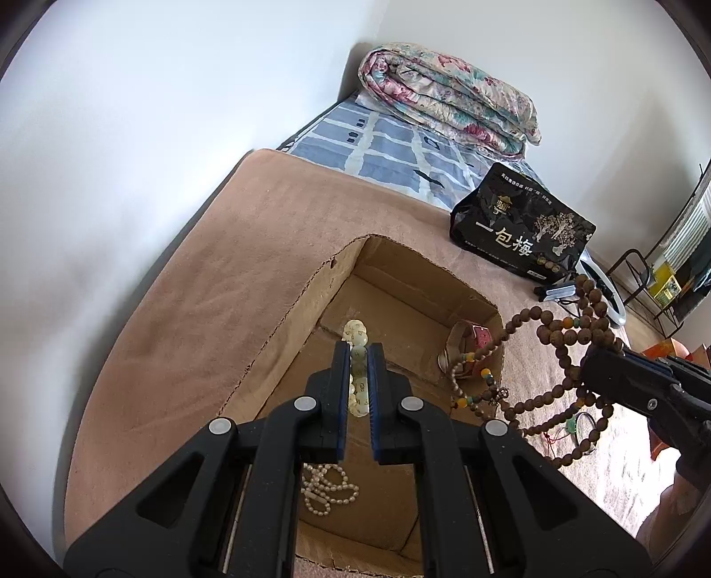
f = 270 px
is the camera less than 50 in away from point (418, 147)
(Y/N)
Y
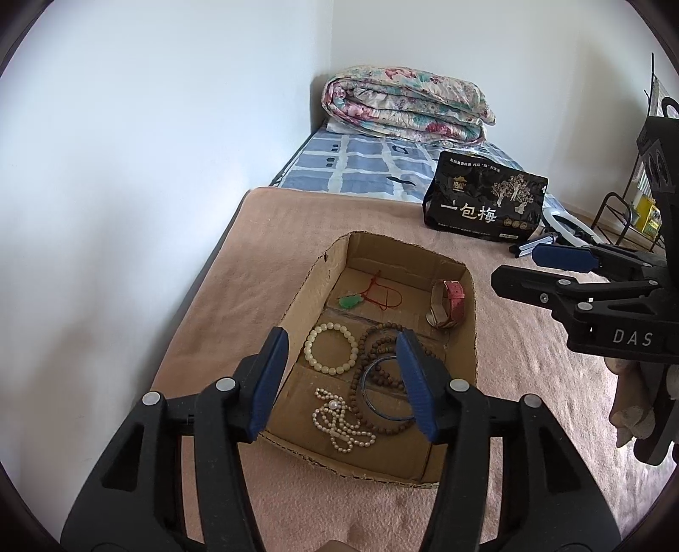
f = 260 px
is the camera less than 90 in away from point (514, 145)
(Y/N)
Y
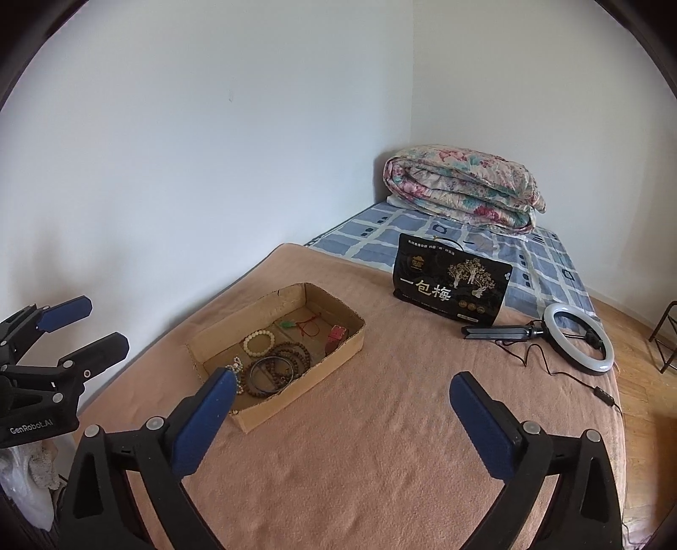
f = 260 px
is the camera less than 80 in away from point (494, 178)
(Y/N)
Y
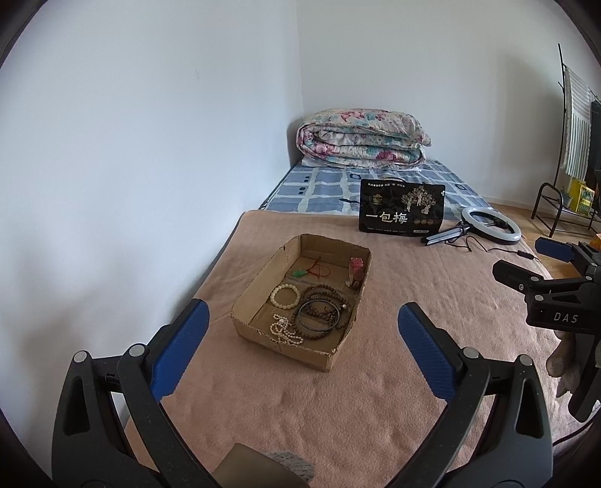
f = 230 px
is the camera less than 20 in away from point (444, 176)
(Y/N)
N
